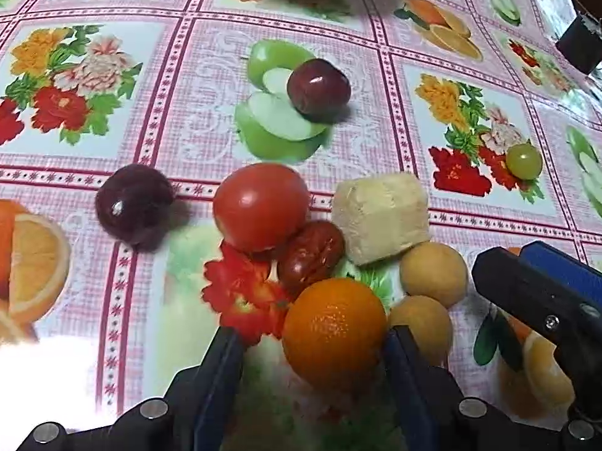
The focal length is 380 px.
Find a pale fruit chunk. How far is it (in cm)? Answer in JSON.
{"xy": [380, 213], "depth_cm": 13.4}
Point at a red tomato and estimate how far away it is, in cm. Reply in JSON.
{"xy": [260, 204], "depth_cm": 12.2}
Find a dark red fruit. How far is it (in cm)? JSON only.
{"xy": [133, 202], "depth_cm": 11.7}
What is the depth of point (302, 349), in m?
0.107
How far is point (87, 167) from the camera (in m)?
0.138
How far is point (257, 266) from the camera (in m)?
0.140
